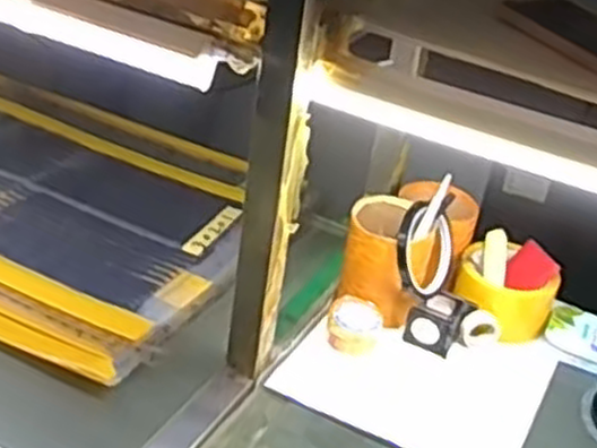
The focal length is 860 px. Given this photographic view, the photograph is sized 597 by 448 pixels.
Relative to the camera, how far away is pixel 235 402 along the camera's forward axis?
2.376 feet

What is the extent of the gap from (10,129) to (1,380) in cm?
45.3

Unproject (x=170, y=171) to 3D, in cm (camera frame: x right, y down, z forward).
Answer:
(-15.3, -6.3, 102.4)

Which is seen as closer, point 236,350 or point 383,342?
point 236,350

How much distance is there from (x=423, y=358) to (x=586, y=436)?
156 mm

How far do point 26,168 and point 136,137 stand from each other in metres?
0.179

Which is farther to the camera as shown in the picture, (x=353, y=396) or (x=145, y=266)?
(x=145, y=266)

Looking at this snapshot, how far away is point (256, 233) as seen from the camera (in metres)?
0.677

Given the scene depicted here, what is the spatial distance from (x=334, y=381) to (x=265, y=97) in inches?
10.92

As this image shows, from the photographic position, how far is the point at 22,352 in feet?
2.435

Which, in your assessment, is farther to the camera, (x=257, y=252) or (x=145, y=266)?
(x=145, y=266)

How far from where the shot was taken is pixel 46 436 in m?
0.671

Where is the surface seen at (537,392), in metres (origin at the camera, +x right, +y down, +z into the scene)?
(0.216, 0.152, 0.784)

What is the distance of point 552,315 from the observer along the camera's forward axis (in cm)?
86.1

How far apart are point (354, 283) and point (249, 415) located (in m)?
0.180

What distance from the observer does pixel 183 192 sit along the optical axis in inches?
39.25

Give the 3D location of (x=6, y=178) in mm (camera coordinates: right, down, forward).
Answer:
(-334, -52, 982)

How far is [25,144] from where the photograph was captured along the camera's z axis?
1.050 metres

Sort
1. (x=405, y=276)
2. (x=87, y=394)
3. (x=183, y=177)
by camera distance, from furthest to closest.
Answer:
(x=183, y=177), (x=405, y=276), (x=87, y=394)

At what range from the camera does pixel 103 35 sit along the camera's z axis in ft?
2.120

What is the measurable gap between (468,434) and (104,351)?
0.320 metres

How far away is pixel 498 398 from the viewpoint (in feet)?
2.539

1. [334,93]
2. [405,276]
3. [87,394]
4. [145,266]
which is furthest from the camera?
[145,266]
